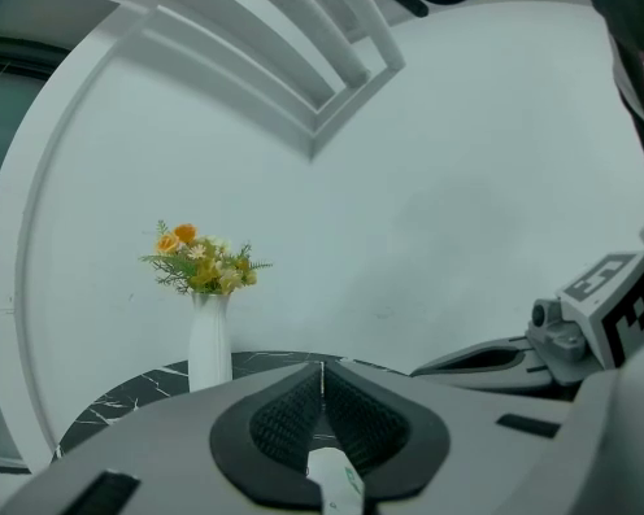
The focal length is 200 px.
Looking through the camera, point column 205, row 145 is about 56.3 centimetres away.
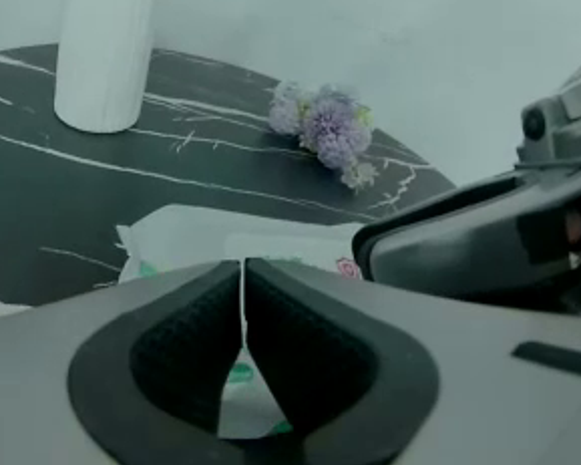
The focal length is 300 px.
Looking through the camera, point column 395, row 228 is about 13.4 centimetres away.
